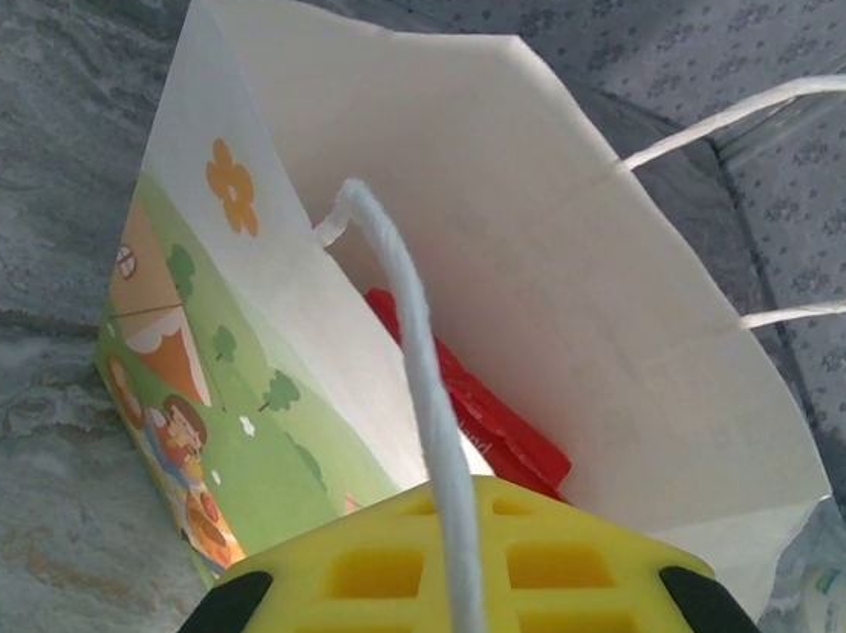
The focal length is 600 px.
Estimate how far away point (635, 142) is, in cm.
78.2
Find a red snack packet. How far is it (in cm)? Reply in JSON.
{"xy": [522, 457], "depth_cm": 26.7}
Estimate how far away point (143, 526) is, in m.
0.315
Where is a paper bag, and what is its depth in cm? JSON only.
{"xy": [250, 366], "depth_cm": 18.6}
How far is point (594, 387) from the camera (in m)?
0.265
